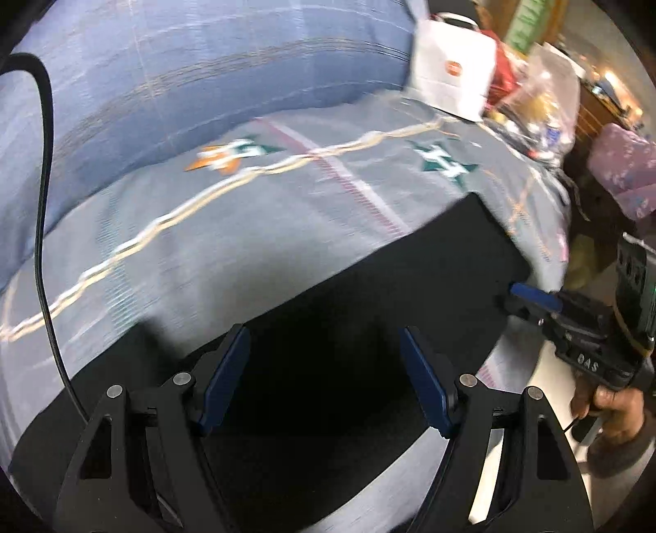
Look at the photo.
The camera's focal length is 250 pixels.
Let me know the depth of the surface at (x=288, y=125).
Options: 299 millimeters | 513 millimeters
299 millimeters
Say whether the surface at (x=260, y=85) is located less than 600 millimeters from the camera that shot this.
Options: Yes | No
Yes
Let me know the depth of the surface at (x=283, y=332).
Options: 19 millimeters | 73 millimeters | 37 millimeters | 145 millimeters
145 millimeters
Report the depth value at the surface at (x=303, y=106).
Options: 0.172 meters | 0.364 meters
0.364 meters
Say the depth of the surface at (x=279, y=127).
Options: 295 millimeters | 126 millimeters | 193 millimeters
295 millimeters
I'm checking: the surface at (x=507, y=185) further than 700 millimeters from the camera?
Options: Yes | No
No
